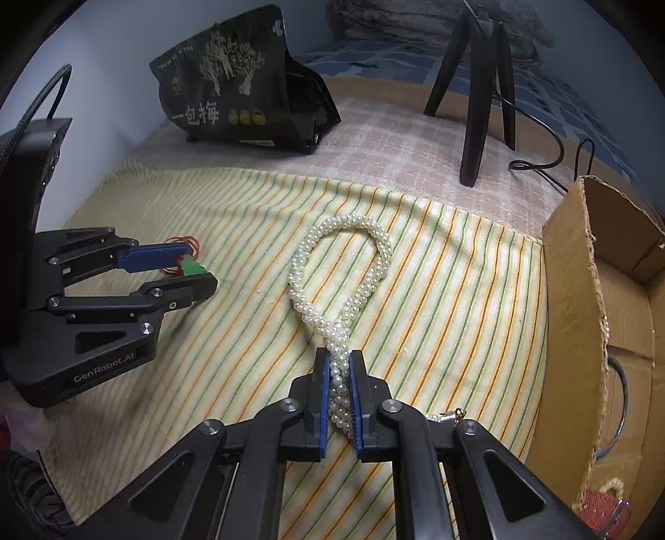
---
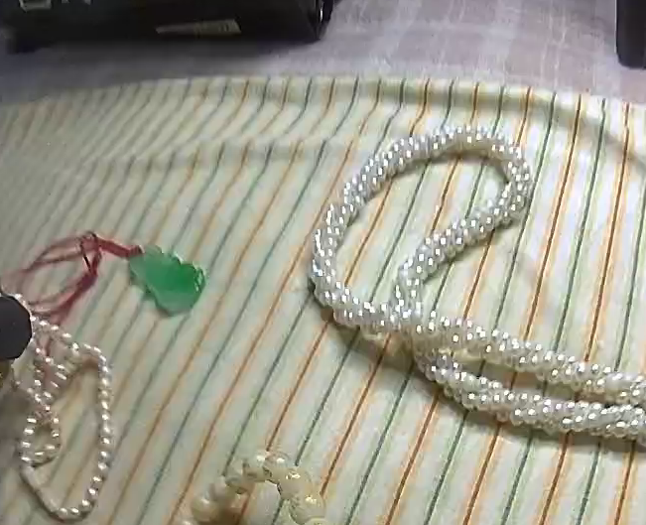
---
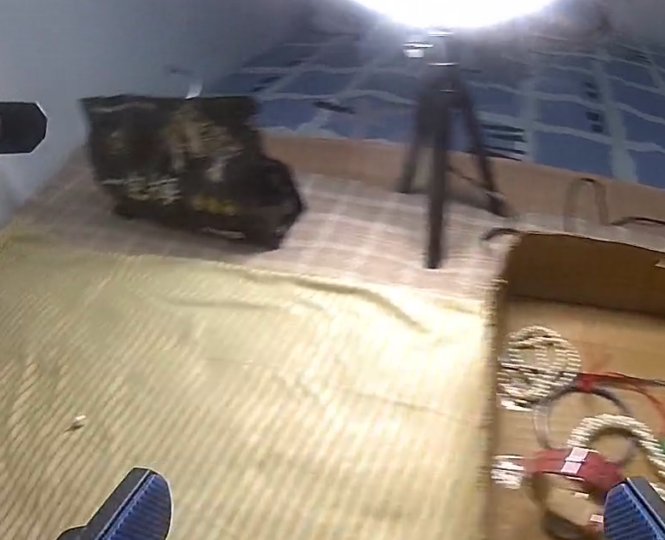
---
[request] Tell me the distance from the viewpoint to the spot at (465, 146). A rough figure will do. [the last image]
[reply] Around 67cm.
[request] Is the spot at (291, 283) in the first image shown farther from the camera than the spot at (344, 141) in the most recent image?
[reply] No.
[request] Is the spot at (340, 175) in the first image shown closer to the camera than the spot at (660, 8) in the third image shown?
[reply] Yes.
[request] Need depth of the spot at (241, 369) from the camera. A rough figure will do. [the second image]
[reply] Around 18cm.
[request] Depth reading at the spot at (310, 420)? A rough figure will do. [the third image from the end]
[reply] Around 7cm.
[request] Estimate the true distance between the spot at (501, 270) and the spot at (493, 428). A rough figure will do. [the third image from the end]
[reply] Around 10cm.
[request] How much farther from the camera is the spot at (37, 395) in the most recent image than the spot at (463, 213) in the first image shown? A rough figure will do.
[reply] 22cm.
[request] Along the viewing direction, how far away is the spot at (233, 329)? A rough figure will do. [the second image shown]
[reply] Around 19cm.
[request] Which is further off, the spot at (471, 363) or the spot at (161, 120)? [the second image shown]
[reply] The spot at (161, 120).
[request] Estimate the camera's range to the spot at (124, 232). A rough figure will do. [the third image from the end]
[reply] Around 21cm.
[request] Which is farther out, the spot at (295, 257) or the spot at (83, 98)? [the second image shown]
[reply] The spot at (83, 98).
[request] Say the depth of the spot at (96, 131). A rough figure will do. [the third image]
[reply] Around 52cm.
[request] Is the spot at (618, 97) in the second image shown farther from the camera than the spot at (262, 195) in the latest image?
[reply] No.
